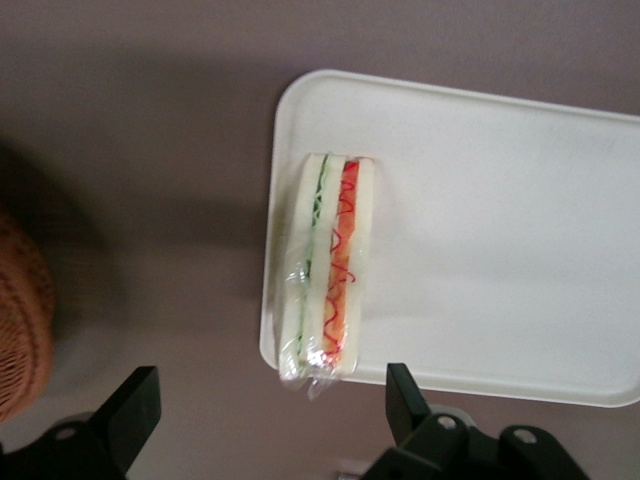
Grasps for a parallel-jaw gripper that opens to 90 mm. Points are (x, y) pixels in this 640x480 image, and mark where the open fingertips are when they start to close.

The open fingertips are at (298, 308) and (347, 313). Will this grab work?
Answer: No

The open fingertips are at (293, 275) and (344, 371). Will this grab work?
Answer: No

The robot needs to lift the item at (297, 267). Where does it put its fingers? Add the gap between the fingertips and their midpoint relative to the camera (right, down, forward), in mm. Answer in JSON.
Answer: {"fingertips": [[259, 300], [385, 321]], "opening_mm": 81, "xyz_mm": [0, 42, 246]}

